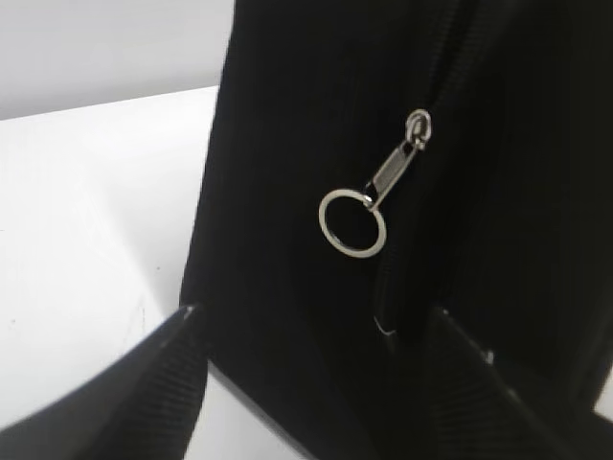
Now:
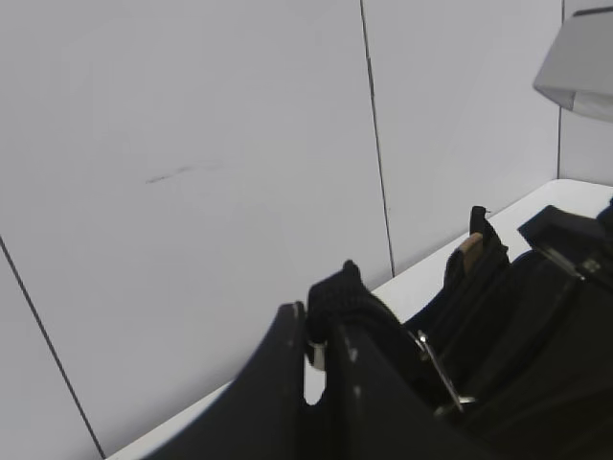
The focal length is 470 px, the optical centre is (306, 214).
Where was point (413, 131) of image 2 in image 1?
out of view
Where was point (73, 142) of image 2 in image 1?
out of view
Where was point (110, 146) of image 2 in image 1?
out of view
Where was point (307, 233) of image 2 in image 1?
out of view
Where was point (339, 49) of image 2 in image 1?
out of view
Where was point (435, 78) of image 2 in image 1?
out of view
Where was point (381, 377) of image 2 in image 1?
on the gripper
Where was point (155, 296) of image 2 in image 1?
out of view
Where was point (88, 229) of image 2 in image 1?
out of view
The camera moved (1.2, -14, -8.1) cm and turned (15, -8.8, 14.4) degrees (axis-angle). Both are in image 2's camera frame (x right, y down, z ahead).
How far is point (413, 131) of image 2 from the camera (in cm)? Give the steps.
In image 1: out of view, so can't triangulate
Depth ≈ 61.6 cm
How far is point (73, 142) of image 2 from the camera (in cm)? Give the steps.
In image 1: out of view, so can't triangulate
Depth ≈ 38.3 cm
